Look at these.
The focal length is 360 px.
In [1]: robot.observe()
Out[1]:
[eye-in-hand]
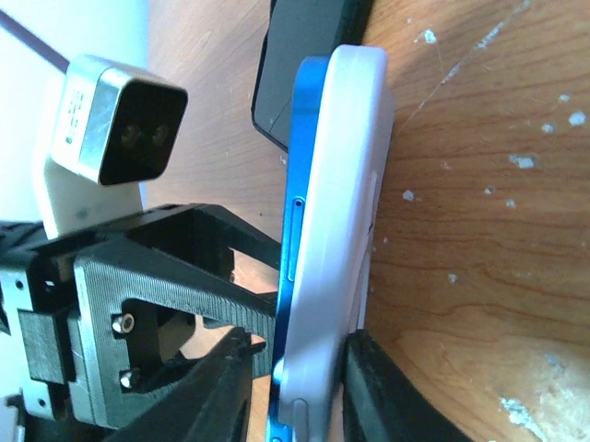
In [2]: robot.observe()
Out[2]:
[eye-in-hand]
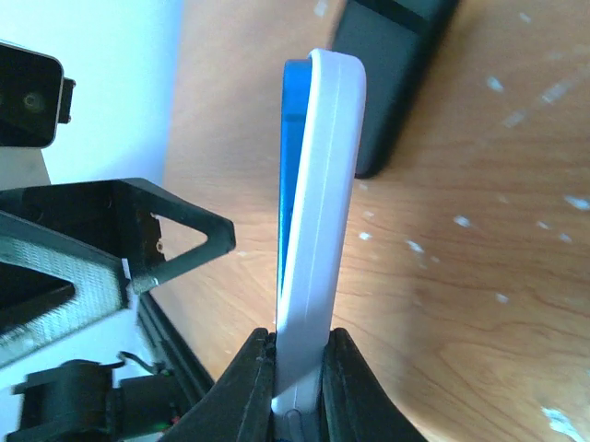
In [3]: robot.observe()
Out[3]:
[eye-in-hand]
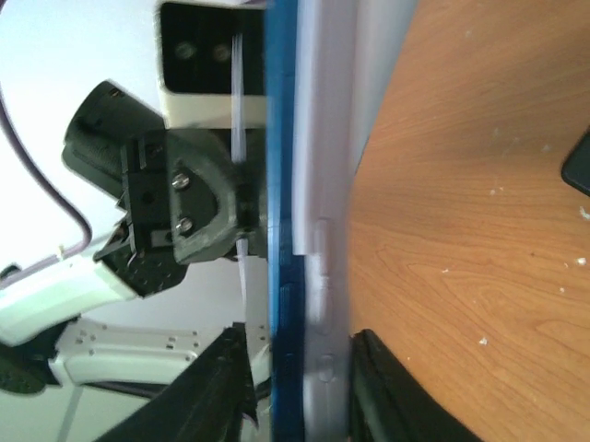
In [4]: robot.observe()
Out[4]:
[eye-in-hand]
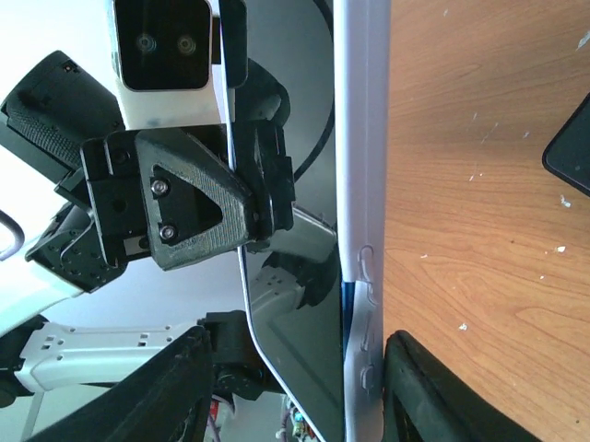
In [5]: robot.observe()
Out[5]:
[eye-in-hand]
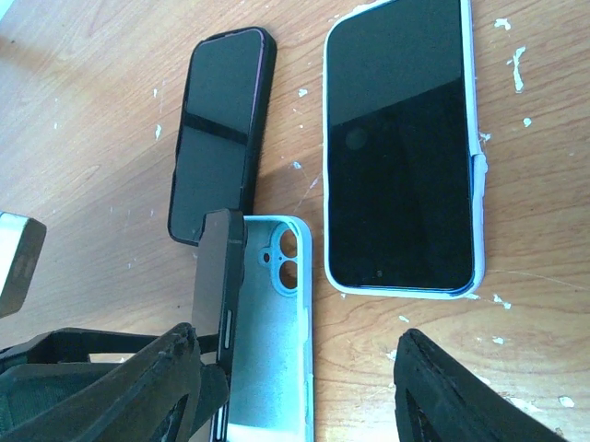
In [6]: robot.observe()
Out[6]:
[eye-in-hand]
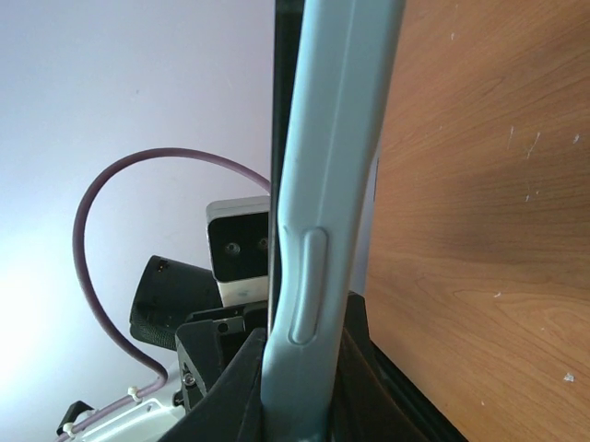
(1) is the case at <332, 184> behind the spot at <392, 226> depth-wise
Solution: Nope
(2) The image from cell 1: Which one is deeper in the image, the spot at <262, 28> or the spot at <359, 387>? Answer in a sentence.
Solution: I think the spot at <262, 28>.
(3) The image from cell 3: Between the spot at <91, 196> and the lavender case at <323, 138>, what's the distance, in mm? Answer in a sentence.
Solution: They're about 724 mm apart.
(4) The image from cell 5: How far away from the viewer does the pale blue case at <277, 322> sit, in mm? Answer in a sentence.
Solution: It's 215 mm away.
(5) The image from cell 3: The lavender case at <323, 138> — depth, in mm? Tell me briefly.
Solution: Depth: 67 mm.
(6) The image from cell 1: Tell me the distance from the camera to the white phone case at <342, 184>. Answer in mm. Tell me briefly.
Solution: Approximately 76 mm.
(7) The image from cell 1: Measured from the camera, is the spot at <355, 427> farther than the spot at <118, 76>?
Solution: Nope
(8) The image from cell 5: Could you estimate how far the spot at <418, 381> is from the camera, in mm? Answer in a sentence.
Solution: The depth is 79 mm.
